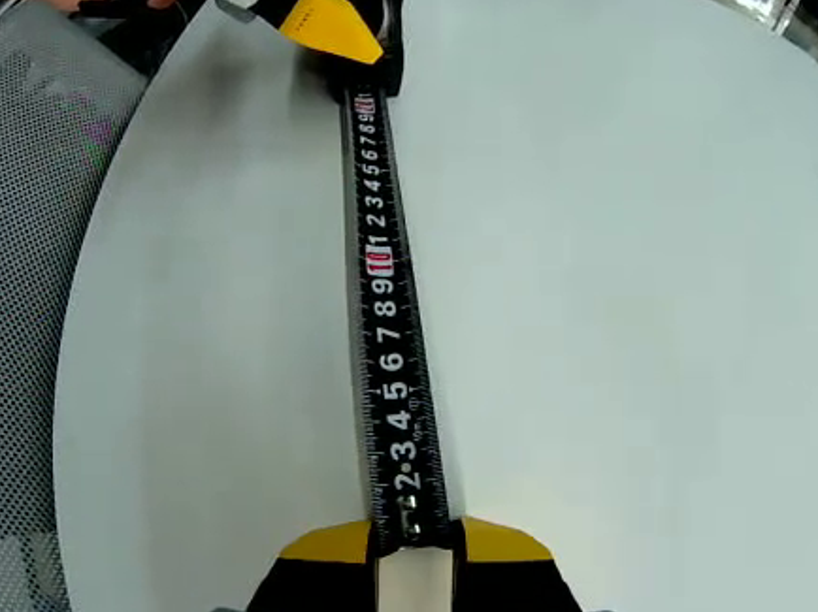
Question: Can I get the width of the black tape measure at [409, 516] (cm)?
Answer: Around 2.2 centimetres

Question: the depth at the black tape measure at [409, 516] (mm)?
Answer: Around 106 millimetres

